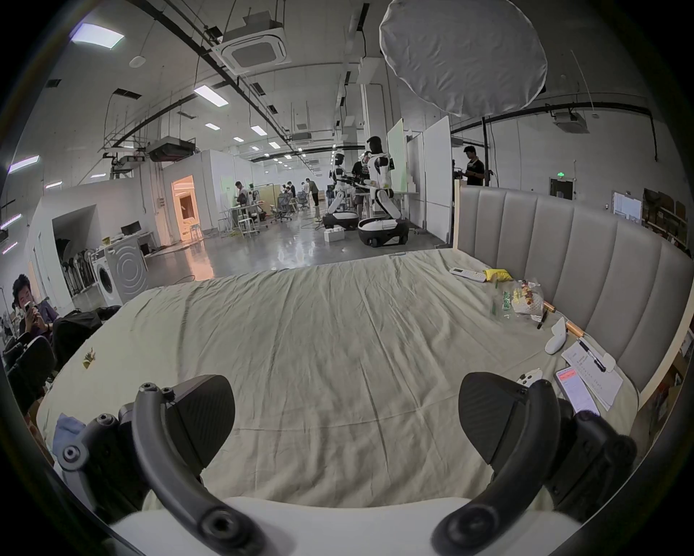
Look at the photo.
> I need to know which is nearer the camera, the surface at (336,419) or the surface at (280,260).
The surface at (336,419)
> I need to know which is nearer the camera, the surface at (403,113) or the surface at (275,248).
The surface at (275,248)
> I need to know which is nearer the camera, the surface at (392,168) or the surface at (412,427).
The surface at (412,427)
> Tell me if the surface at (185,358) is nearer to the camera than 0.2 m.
Nope
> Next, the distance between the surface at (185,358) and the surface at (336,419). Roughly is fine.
0.4 m
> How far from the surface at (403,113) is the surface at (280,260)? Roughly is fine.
5.8 m
